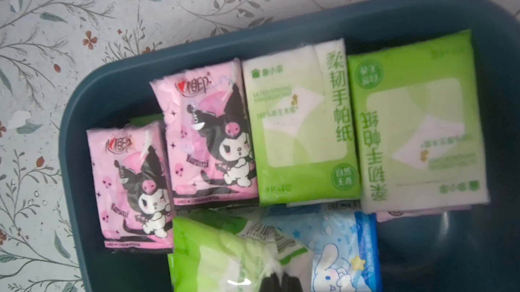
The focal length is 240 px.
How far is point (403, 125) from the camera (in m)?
0.112
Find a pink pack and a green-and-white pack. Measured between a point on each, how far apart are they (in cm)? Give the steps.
Pink pack: pixel (127, 151), depth ≈ 13.9 cm
Green-and-white pack: pixel (412, 83), depth ≈ 11.1 cm
Gap in the image plane ≈ 15.0 cm
Depth gap = 13.9 − 11.1 = 2.8 cm
Straight-line distance = √(gap in the image plane² + depth gap²) = √(15.0² + 2.8²) = 15.3 cm
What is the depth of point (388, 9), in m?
0.104
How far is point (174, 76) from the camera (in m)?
0.133
